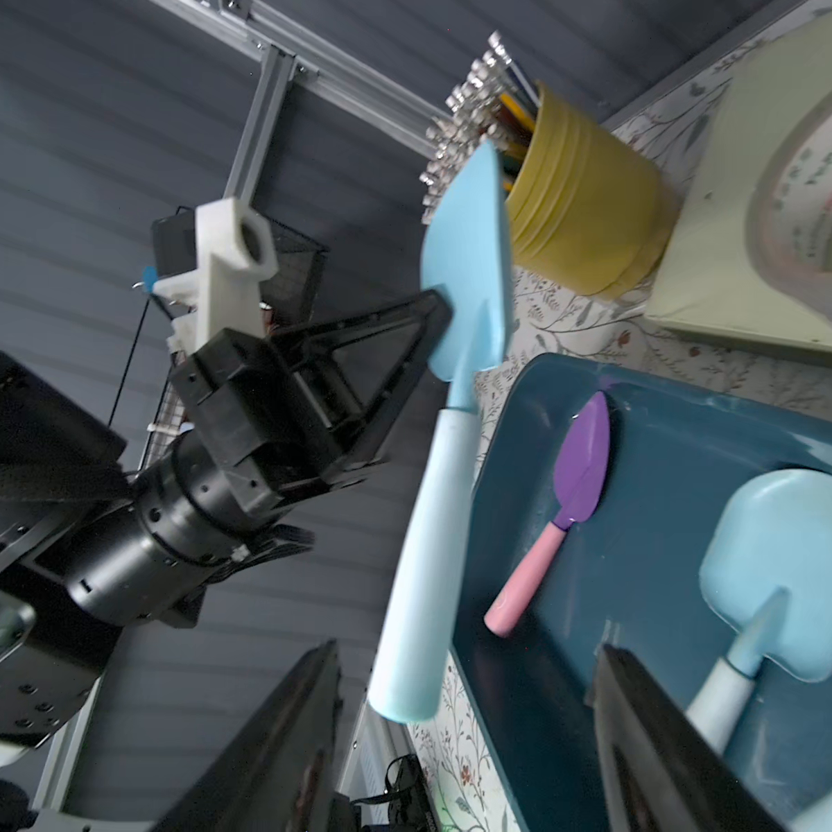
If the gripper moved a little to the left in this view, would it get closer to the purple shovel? no
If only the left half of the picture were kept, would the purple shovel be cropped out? yes
